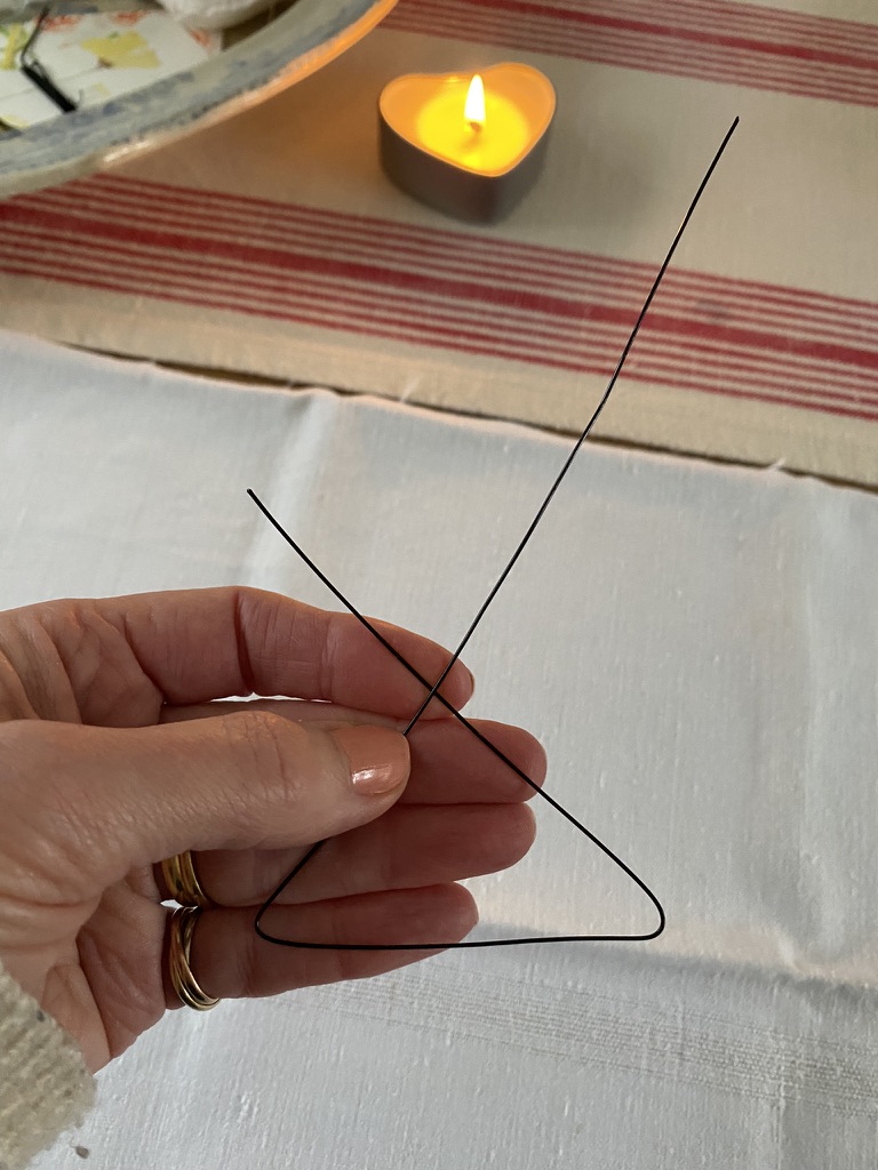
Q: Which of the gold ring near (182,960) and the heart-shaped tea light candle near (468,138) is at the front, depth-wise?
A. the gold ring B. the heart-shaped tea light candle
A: A
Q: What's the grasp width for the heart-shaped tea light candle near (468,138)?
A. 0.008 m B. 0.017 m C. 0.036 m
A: C
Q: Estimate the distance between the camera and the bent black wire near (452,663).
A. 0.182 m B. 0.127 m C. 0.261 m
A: C
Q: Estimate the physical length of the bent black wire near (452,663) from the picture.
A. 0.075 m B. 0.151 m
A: B
